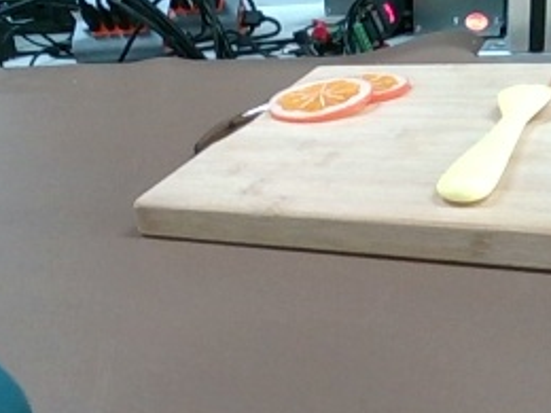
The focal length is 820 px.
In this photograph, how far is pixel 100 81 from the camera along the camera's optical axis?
0.677m

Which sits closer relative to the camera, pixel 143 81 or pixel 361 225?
pixel 361 225

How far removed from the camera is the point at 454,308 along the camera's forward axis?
28.7cm

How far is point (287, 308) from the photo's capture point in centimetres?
30.0

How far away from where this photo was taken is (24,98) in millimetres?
655

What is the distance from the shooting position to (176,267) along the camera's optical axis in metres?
0.342

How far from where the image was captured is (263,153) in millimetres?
411

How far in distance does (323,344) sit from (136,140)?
0.271m

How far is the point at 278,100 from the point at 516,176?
17.0 centimetres

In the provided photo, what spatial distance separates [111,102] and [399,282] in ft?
1.171

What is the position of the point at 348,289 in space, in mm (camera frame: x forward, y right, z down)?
(308, 27, 31)

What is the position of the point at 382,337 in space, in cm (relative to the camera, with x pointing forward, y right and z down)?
(27.5, 3.6, 4.5)

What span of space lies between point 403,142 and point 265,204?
9.0cm

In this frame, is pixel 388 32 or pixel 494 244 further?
pixel 388 32

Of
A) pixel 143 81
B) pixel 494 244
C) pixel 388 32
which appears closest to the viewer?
pixel 494 244

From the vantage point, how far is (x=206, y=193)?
37.0 cm

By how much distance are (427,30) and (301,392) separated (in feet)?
1.697

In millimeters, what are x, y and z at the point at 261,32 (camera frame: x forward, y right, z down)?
(790, -13, -160)

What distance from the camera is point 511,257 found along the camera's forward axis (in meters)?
0.307

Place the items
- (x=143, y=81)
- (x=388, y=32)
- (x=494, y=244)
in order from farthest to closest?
(x=388, y=32) > (x=143, y=81) > (x=494, y=244)

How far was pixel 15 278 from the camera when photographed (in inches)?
13.81

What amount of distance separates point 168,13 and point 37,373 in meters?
0.546
